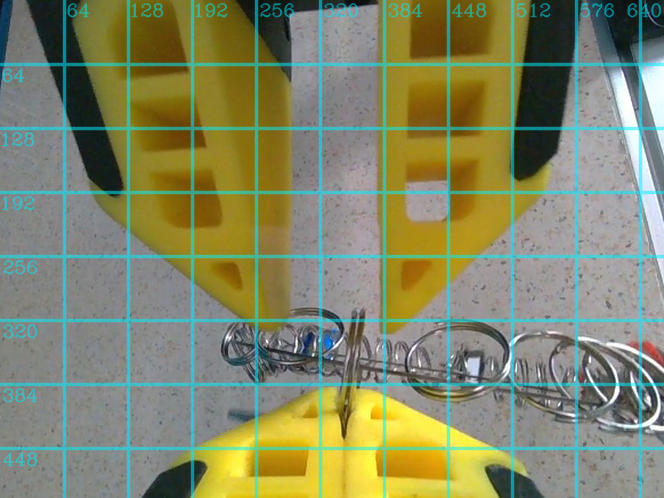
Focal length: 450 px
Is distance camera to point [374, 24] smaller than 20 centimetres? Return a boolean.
False
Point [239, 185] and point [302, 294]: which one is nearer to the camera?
point [239, 185]
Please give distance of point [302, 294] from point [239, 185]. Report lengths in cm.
30.6
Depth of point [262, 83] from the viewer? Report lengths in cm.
8.5
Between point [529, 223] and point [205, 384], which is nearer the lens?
point [529, 223]
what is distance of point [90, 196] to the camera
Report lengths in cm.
49.7
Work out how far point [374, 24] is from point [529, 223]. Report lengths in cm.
23.1
